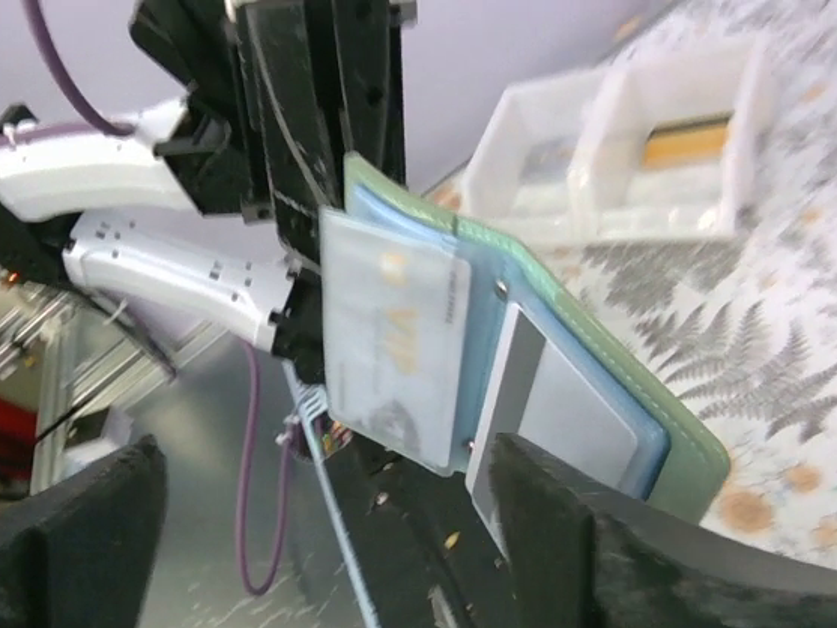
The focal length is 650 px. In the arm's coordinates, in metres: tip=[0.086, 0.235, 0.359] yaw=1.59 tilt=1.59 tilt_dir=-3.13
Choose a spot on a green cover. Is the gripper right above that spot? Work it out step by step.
Green cover: pixel (694, 466)
Where the gripper would land: below the picture
Gap right in the picture ≈ 0.068 m
Gap up in the picture ≈ -0.011 m (measured parallel to the ground, though from here the point appears above the landing spot)
Picture right, in the arm's axes = (cos(yaw), sin(yaw)) = (cos(1.59), sin(1.59)) = (-0.019, 1.000)
Picture up, in the arm's axes = (-sin(yaw), cos(yaw)) = (-1.000, -0.019)
Move = gap right × picture right + gap up × picture up = 0.068 × (-0.019, 1.000) + (-0.011) × (-1.000, -0.019) = (0.010, 0.068) m
Goal = tip + move = (0.086, 0.235) + (0.010, 0.068) = (0.096, 0.303) m
Length of the move = √(0.010² + 0.068²) = 0.069 m
Lined up (within 0.02 m)? 0.069 ≥ 0.02, so no
